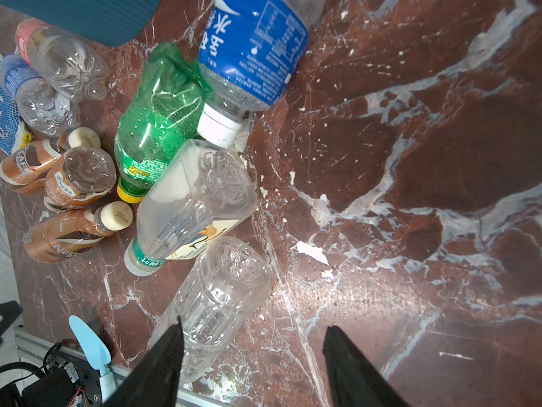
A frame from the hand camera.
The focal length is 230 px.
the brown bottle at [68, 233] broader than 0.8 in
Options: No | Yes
Yes
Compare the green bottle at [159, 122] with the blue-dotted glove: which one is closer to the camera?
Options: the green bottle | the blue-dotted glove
the green bottle
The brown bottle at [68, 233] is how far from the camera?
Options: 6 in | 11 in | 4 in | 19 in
11 in
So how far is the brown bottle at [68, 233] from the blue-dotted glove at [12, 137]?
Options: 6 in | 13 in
13 in
